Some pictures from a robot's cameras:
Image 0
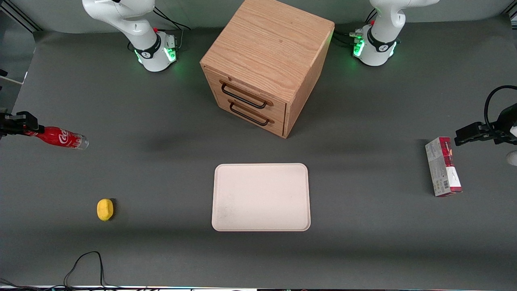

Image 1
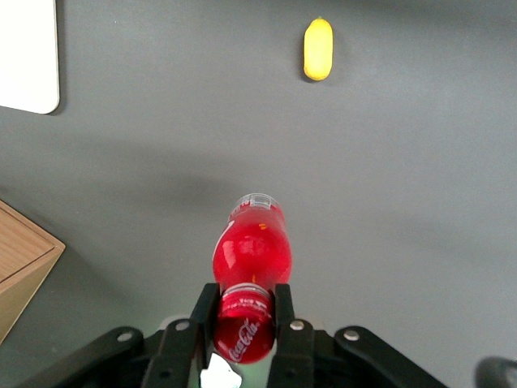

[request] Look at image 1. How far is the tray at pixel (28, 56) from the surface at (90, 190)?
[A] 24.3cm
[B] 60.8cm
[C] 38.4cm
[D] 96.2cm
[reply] [A] 24.3cm
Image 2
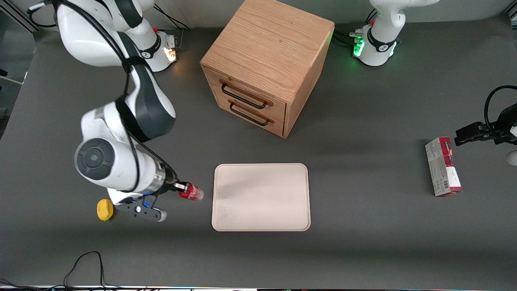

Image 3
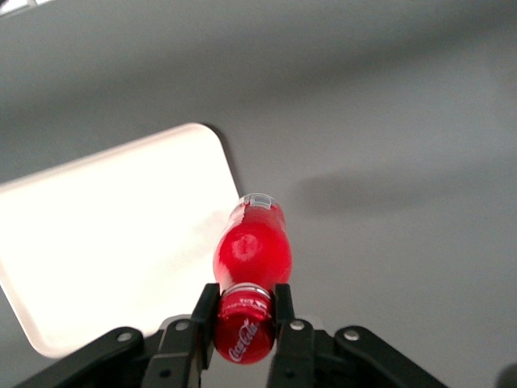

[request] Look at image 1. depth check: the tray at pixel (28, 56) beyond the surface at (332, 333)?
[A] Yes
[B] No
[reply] [B] No
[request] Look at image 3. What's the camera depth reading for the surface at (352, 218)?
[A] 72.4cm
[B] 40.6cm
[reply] [B] 40.6cm
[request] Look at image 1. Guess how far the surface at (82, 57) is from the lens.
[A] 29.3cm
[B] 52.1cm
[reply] [B] 52.1cm
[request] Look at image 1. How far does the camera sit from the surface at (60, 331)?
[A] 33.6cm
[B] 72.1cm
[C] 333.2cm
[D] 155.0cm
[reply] [B] 72.1cm
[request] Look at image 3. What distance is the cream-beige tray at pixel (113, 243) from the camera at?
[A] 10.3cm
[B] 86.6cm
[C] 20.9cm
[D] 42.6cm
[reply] [D] 42.6cm
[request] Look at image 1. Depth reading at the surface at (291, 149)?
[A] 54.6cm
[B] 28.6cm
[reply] [A] 54.6cm
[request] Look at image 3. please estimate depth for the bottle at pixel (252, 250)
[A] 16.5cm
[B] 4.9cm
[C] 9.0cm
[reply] [A] 16.5cm
